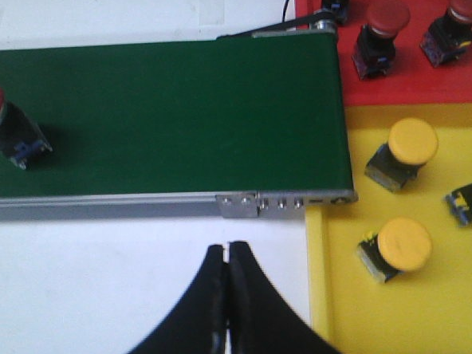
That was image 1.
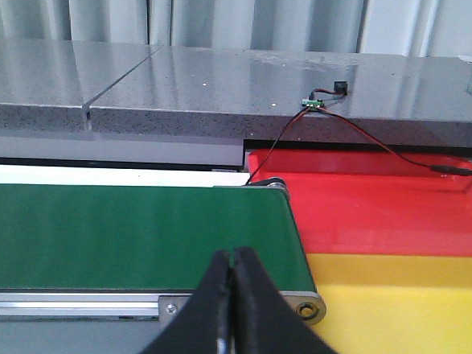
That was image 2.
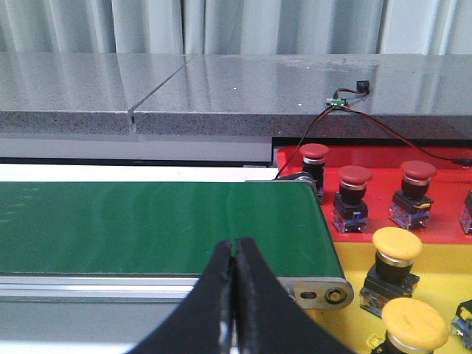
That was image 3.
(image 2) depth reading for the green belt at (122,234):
326 millimeters
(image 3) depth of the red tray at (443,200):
496 millimeters
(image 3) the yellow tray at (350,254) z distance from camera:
375 millimeters
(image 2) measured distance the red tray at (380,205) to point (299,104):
194 millimeters
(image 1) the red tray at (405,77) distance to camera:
419 millimeters
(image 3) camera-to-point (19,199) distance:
382 millimeters
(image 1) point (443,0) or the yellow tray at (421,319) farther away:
Point (443,0)
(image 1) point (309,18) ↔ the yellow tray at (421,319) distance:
286 millimeters
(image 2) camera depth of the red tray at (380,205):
519 millimeters
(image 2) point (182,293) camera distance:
270 millimeters
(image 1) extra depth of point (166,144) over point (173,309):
256 millimeters
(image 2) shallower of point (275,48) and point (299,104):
Point (299,104)
